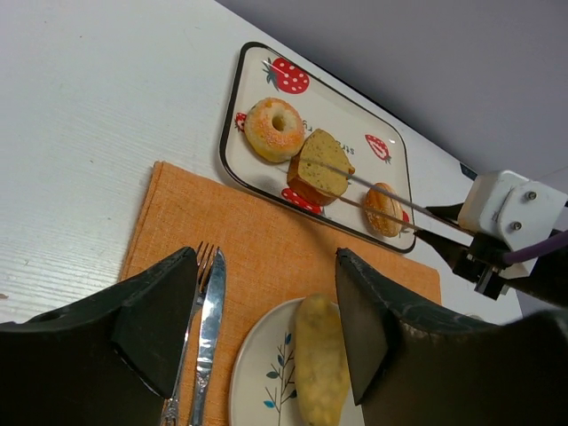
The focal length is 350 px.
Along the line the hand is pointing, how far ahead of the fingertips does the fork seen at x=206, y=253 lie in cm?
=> 11.6 cm
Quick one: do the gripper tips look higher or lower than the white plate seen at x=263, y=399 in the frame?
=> Higher
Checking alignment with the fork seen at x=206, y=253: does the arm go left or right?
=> Left
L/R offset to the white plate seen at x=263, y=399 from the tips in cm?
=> Left: 0.8 cm
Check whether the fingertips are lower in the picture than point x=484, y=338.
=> No
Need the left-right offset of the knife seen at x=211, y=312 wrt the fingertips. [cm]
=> Left: 5.9 cm
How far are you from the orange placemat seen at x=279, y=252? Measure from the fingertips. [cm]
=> 26.1 cm
